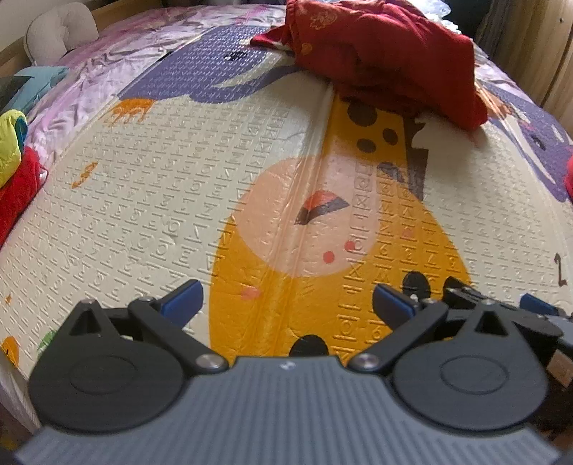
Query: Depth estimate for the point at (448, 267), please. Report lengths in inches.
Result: It's about 8.7 in away.
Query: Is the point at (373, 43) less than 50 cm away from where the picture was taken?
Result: Yes.
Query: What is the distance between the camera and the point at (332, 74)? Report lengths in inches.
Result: 15.5 in, roughly.
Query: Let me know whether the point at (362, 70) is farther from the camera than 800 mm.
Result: No.
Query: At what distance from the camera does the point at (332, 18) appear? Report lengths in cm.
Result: Depth: 34.1 cm.
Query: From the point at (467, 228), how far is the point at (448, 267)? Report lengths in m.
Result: Somewhere around 0.063 m.
